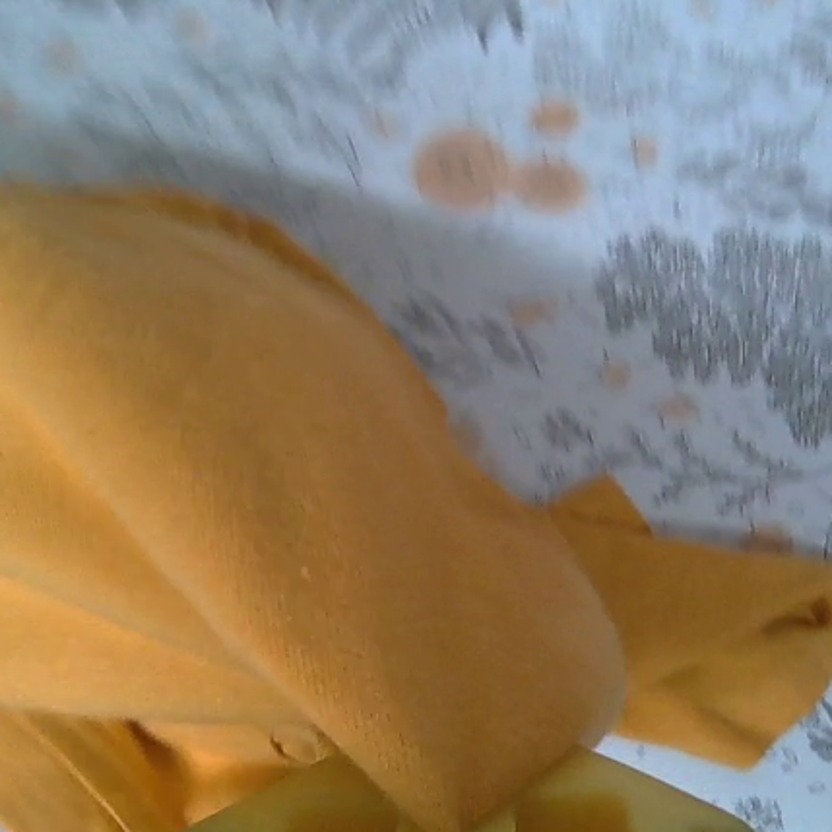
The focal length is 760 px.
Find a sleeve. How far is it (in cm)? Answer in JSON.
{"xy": [732, 642], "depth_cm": 27.5}
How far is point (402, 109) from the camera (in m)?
0.357
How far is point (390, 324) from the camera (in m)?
0.324
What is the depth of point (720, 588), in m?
0.280
